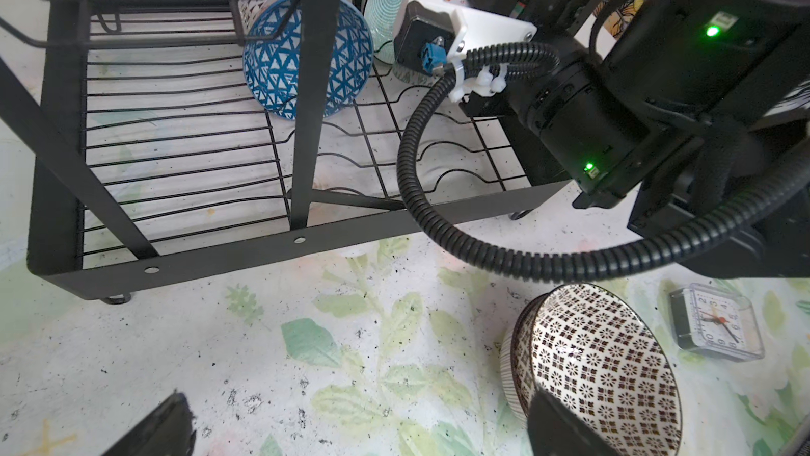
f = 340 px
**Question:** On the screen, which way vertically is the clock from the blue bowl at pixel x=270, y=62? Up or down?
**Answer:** Down.

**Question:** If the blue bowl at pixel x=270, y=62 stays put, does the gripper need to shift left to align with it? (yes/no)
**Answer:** Yes.

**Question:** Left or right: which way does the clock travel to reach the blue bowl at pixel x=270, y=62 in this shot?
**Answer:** Left.

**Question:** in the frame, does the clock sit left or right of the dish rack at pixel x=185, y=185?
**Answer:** Right.

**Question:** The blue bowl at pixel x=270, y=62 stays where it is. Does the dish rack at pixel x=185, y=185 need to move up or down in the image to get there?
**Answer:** Up.

